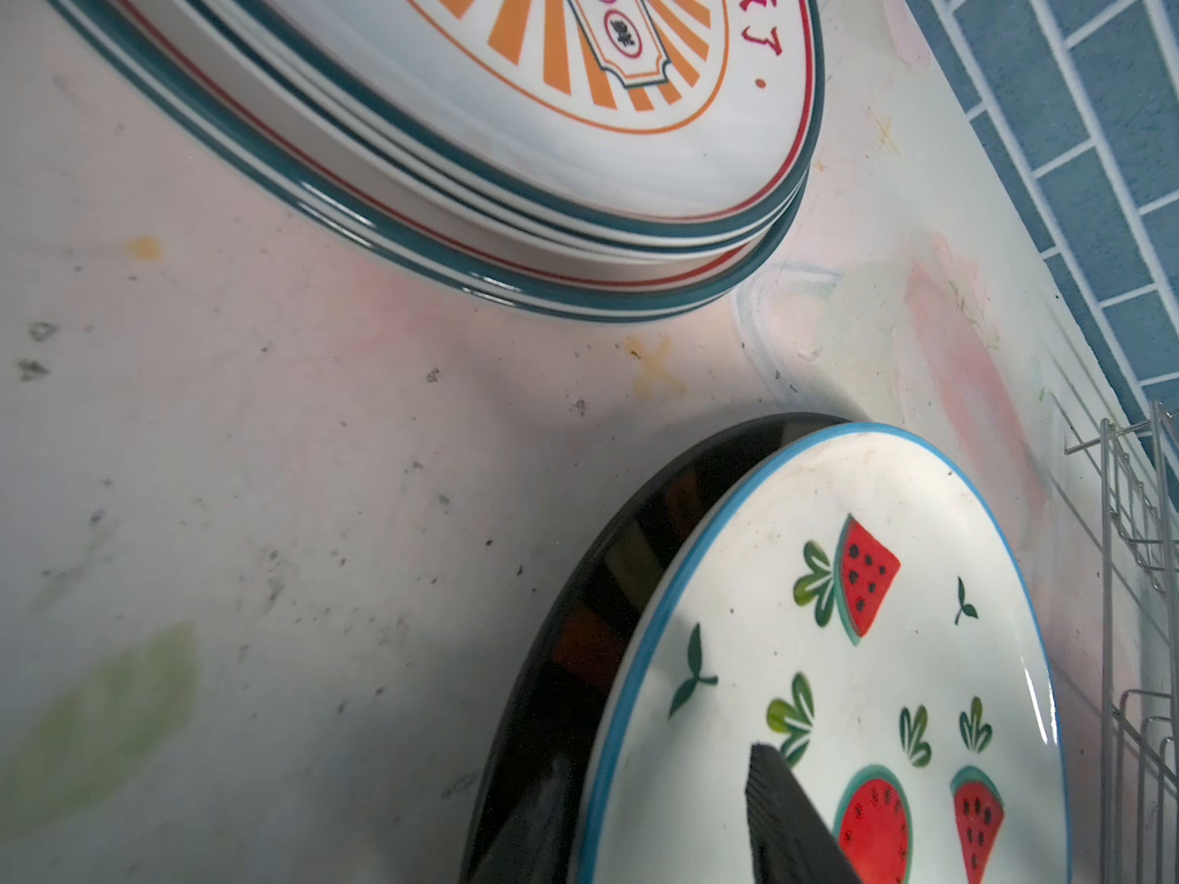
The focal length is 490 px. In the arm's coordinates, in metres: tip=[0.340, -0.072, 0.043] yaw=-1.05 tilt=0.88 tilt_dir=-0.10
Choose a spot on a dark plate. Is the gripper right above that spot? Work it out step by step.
Dark plate: pixel (584, 612)
Going straight down, the gripper lands at: (623, 756)
Gap right in the image ≈ -0.010 m
Gap up in the image ≈ 0.027 m
Image right, in the arm's axes = (cos(yaw), sin(yaw)) = (cos(-1.05), sin(-1.05)) = (0.498, -0.867)
Image up, in the arm's axes = (-sin(yaw), cos(yaw)) = (0.867, 0.498)
Move = gap right * image right + gap up * image up = -0.010 * (0.498, -0.867) + 0.027 * (0.867, 0.498) = (0.018, 0.022) m
Target = tip + move = (0.340, -0.072) + (0.018, 0.022) = (0.358, -0.050) m
Distance to move = sqrt(0.018^2 + 0.022^2) = 0.028 m
Lined up (within 0.02 m)? 0.028 >= 0.02, so no
